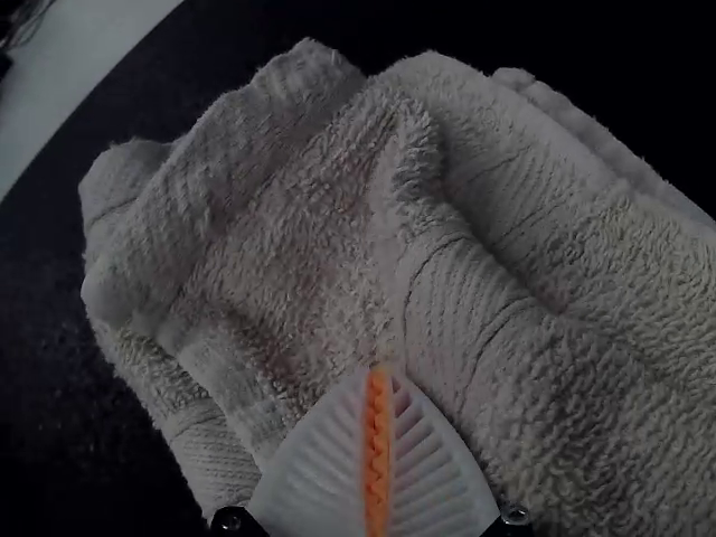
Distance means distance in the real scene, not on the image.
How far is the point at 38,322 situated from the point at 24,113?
0.294m

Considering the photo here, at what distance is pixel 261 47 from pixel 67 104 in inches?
7.74

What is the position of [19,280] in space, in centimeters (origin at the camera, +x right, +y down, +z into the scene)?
(-17.5, 0.0, 26.5)

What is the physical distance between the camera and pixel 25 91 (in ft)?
1.600

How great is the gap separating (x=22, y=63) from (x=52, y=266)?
53.9 cm

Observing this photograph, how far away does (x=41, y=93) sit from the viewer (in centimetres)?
42.9

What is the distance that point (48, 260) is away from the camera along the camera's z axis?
0.254m

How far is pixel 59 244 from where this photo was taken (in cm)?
25.4

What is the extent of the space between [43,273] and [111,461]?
12.3cm

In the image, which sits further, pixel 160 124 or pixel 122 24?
pixel 122 24

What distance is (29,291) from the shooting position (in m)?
0.253

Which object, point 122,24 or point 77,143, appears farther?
point 122,24

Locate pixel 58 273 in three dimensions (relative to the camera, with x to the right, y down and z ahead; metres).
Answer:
(-0.136, -0.003, 0.242)

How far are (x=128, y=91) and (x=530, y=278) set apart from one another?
0.851 feet

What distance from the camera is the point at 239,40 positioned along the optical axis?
0.254 metres

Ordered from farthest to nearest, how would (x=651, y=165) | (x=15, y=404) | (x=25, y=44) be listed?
(x=25, y=44)
(x=15, y=404)
(x=651, y=165)

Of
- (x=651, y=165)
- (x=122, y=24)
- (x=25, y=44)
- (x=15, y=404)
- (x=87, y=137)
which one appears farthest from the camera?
(x=25, y=44)

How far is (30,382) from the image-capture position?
218 millimetres

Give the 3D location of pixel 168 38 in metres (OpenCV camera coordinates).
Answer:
(-0.111, -0.136, 0.307)

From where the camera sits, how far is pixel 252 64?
0.236 meters

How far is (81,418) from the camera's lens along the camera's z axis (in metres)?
0.188

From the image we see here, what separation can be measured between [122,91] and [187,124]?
3.87 inches

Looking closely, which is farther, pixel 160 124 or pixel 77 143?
pixel 77 143
